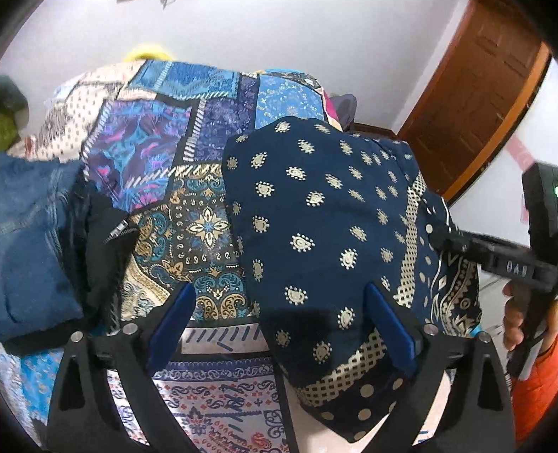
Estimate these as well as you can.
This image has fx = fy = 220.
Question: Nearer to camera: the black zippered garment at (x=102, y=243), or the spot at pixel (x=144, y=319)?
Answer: The spot at pixel (x=144, y=319)

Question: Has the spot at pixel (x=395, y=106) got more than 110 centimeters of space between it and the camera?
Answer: Yes

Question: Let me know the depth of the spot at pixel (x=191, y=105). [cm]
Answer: 35.0 centimeters

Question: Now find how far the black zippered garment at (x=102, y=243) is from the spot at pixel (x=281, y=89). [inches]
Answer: 19.2 inches

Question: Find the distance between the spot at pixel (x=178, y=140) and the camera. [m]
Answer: 0.253 meters

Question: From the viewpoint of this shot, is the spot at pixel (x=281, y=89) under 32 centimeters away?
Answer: No

